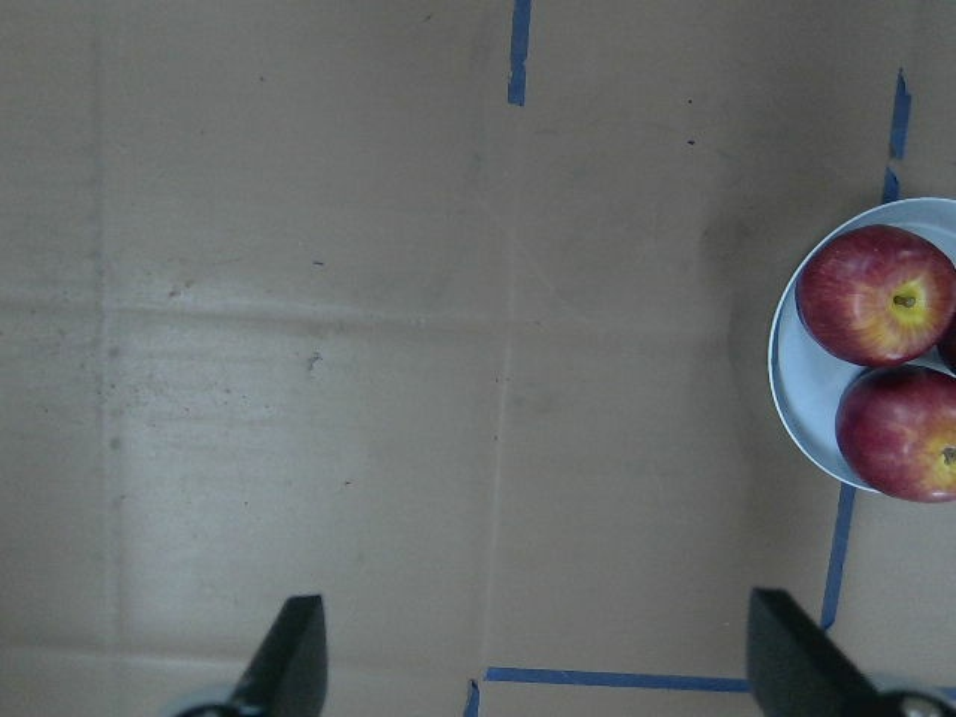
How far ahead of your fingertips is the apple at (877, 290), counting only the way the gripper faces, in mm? 215 mm
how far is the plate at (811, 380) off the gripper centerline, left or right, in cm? right by 19.8 cm
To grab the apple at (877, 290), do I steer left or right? right
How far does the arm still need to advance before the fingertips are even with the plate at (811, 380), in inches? 11.2 in
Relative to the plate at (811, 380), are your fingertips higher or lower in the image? lower
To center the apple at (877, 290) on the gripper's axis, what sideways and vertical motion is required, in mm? right by 199 mm, then up by 75 mm
